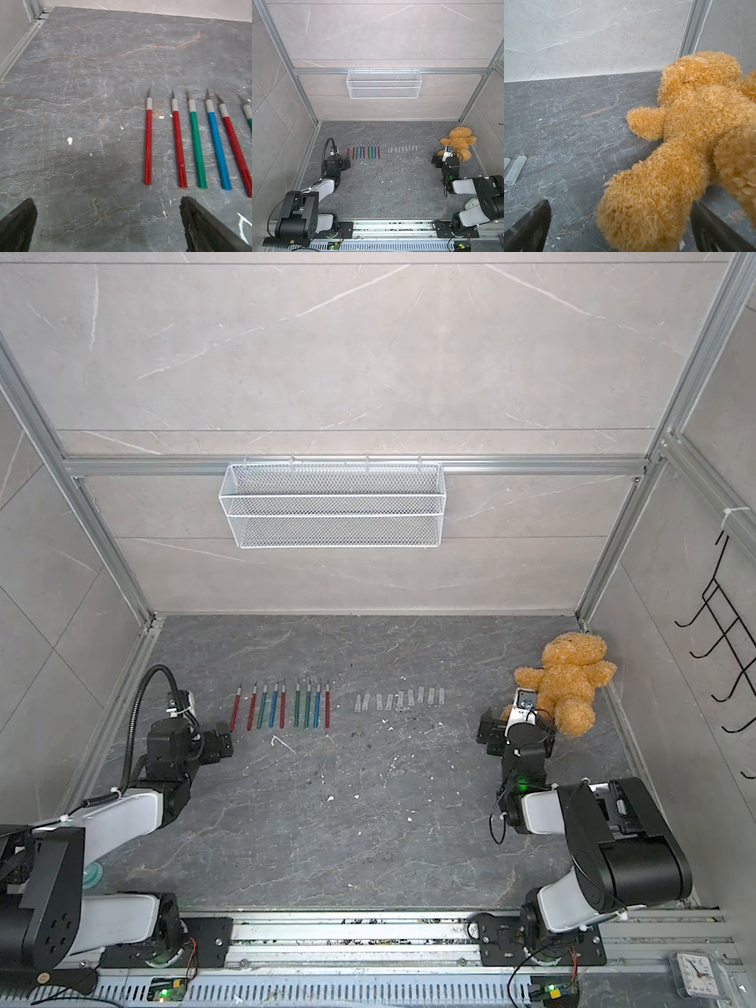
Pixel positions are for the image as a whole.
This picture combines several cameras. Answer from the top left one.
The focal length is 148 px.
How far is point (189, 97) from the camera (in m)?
0.216
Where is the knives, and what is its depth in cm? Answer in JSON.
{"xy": [219, 151], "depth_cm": 17.7}
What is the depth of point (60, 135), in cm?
19.7
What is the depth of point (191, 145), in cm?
18.6
